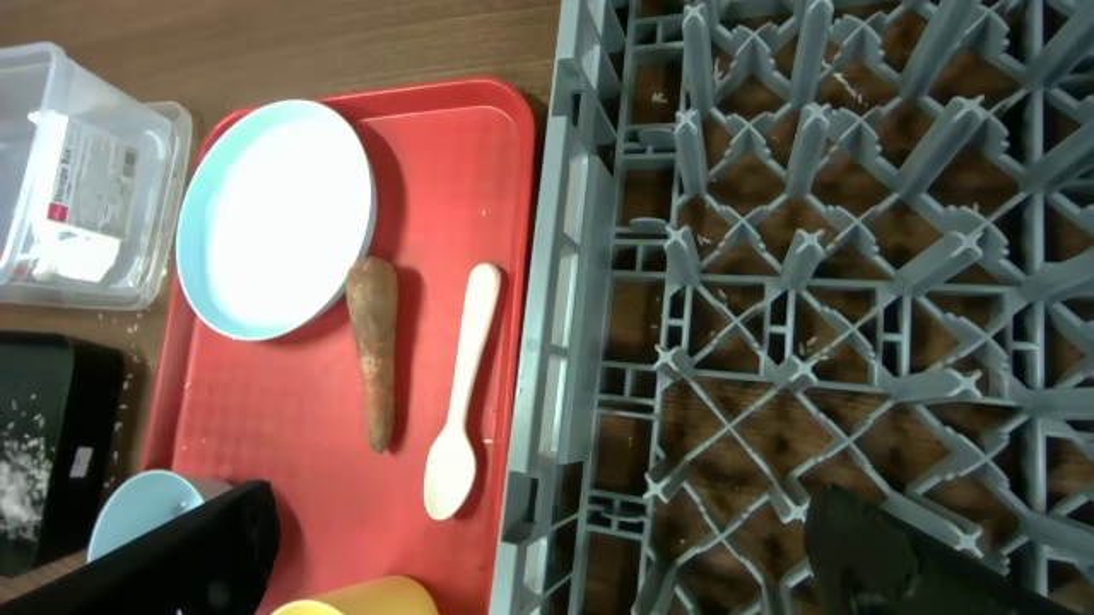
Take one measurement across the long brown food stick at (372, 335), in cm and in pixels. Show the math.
Real size: about 12.1 cm
Edge pixels: (372, 258), (372, 448)
Apparent size = 448 - 258 = 190 px
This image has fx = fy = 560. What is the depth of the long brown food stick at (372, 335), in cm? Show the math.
Depth = focal length * real size / apparent size = 560 * 12.1 / 190 = 35.7 cm
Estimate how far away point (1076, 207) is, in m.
0.254
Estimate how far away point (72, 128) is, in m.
0.402
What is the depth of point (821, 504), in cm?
9.1
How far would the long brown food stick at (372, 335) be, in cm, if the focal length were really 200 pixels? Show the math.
Depth = focal length * real size / apparent size = 200 * 12.1 / 190 = 12.7 cm
